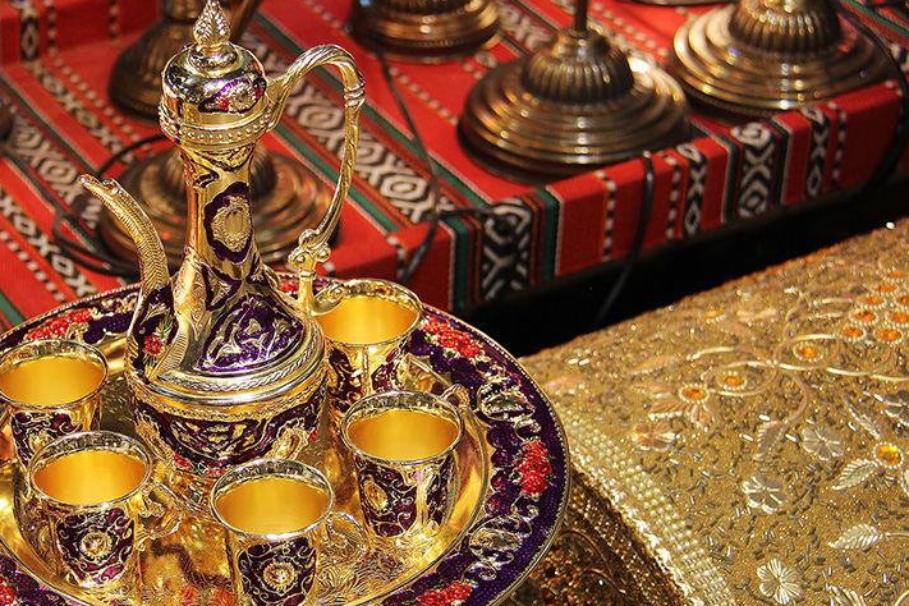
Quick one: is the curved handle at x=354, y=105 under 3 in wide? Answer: Yes.
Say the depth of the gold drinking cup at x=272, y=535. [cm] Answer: About 100.6 cm.
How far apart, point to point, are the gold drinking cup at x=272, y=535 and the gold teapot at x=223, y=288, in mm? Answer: About 125 mm.
